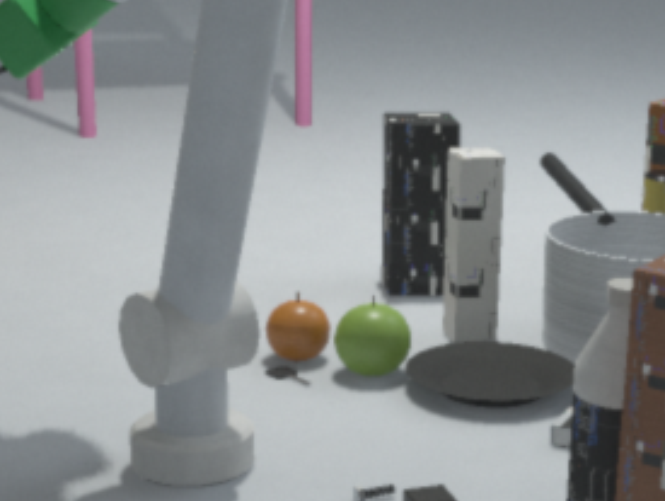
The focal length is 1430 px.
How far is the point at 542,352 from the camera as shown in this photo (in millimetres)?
1354

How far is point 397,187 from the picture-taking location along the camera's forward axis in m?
1.556

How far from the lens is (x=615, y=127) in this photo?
8.699 feet

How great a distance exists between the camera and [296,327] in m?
1.351

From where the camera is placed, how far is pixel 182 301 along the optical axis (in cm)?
107.1

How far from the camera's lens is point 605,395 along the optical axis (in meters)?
0.946

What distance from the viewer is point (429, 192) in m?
1.561

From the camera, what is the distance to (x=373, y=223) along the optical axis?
1.908 m

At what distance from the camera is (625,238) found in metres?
1.505
